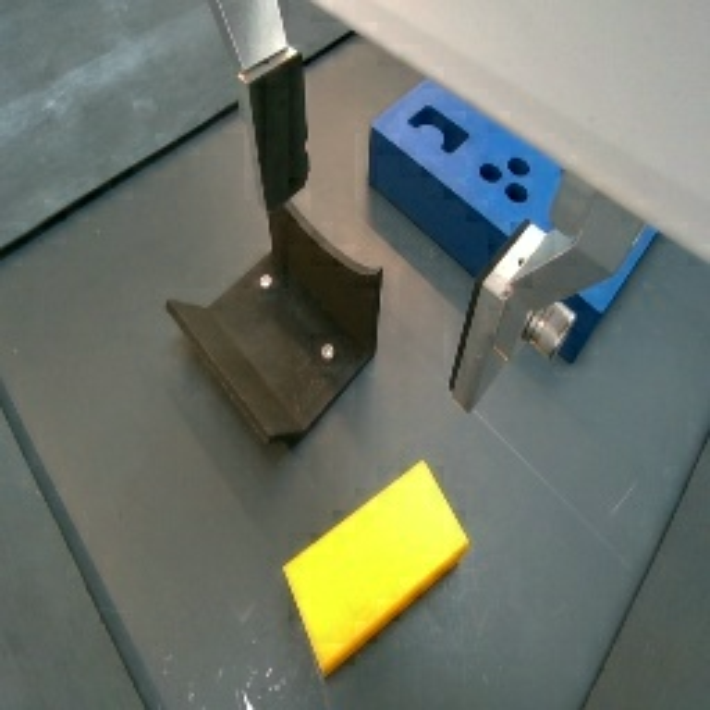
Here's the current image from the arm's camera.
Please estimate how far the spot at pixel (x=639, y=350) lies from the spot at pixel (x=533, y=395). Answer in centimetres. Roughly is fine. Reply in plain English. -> About 10cm apart.
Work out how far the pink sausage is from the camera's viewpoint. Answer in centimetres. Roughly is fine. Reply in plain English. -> I don't see the pink sausage anywhere in the frame.
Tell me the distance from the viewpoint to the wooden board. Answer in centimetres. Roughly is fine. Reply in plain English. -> The camera can't see the wooden board from here.
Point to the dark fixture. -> (x=281, y=339)
